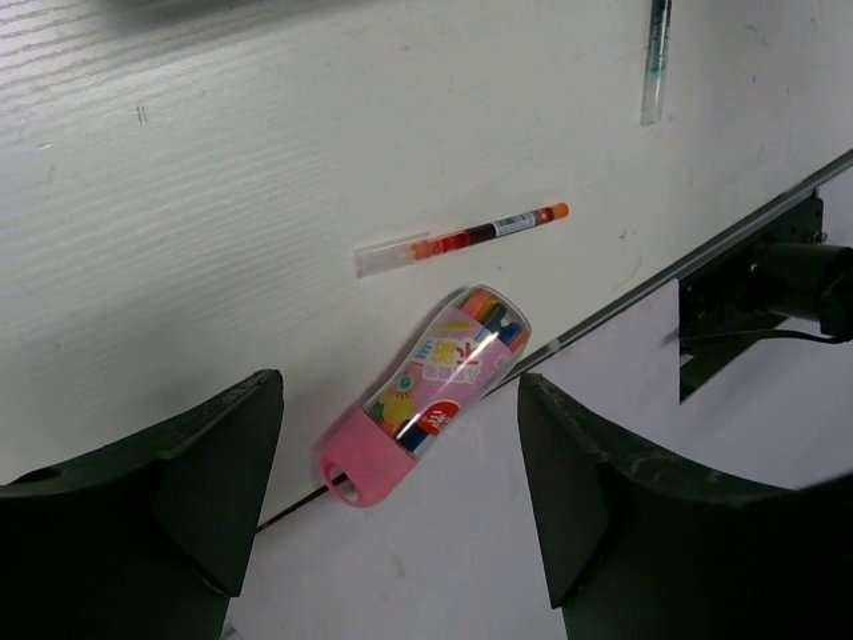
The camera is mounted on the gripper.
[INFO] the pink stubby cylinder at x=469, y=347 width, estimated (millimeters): 38
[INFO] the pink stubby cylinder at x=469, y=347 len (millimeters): 135
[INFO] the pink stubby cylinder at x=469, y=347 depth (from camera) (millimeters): 267
